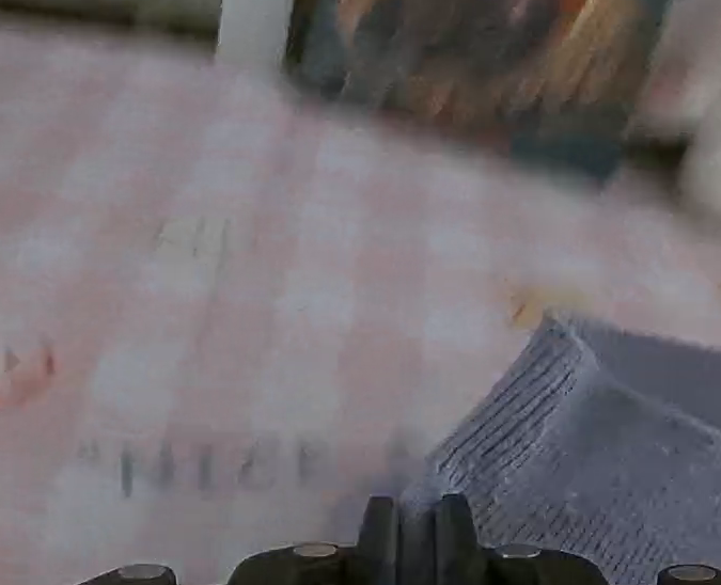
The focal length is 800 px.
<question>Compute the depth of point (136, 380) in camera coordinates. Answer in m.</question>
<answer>0.248 meters</answer>
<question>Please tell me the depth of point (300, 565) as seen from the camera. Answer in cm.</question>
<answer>9.6 centimeters</answer>
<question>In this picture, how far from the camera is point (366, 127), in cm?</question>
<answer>39.6 centimeters</answer>
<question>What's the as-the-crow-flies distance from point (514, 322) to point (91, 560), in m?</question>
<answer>0.180 meters</answer>
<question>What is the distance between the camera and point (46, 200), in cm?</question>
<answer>30.7 centimeters</answer>
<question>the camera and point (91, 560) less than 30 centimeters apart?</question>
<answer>yep</answer>
